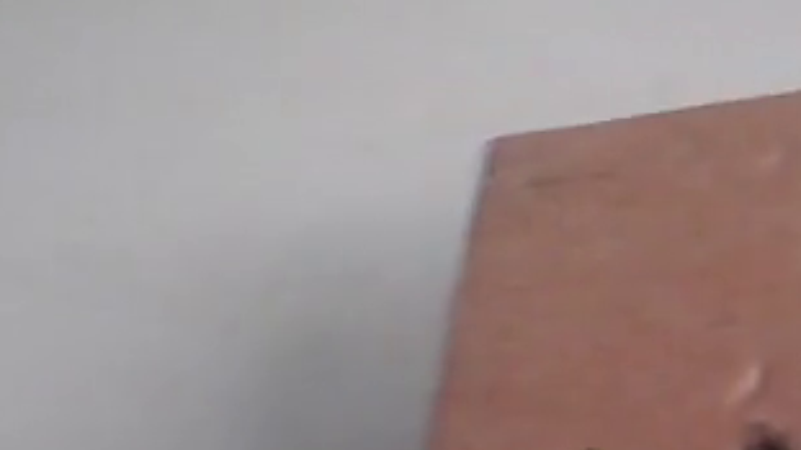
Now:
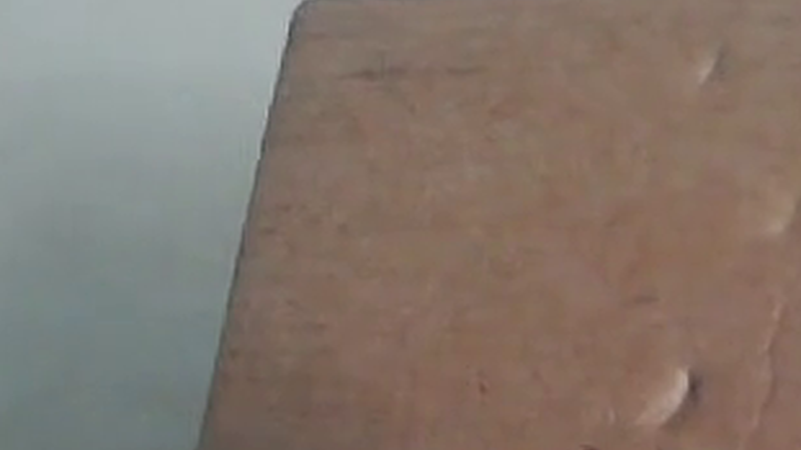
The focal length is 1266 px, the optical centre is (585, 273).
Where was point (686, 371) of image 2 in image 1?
[758, 364]
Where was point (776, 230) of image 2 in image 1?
out of view
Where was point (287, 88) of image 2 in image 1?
[478, 198]
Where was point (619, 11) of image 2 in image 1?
[710, 122]
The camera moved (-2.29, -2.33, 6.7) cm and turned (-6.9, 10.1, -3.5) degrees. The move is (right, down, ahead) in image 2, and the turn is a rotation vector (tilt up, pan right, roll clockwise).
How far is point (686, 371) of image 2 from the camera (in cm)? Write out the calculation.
Match in image 1: (758, 364)
Lens distortion: small
Without the rotation = (758, 364) rotated by (6.9, -10.1, 3.5) degrees = (532, 214)
Parallax in y = 214 − 371 = -157 px
Pixels from centre = 214 − 273 = -59 px
Depth = (focal length × move down − pixels from centre × move ahead) ÷ parallax = (1266 × (-2.33) − (-59) × 6.7) ÷ (-157) = (-2949.78 − (-395.3)) ÷ (-157) = -2554.48 ÷ (-157) = 16.3 cm
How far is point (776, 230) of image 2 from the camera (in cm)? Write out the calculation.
Match in image 1: out of view, so can't triangulate
Depth ≈ 17.3 cm
